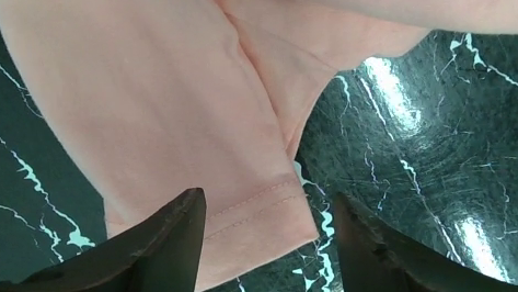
How far is the sleeve hem seen at (x=252, y=225) displaced sideways from the gripper fingers, in cm?
0.7 centimeters left, more or less.
Estimate the camera's range to the sleeve hem seen at (x=252, y=225). (Unit: cm)
Estimated at 17.1 centimeters.
